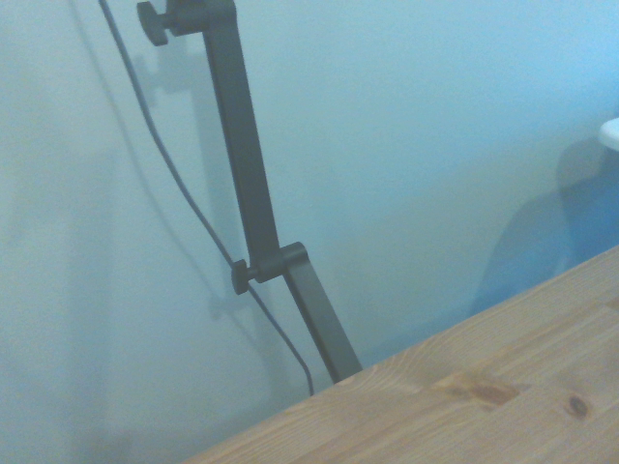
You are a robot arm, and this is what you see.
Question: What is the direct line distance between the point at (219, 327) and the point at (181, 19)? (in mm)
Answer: 434

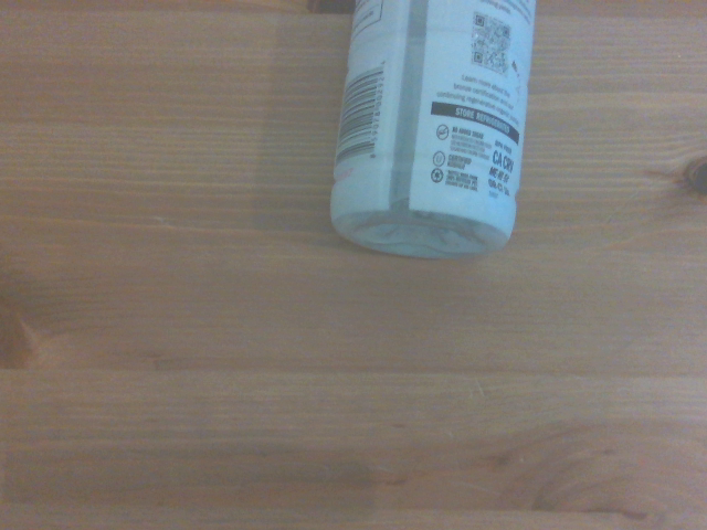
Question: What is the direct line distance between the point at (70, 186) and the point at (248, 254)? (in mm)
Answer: 67

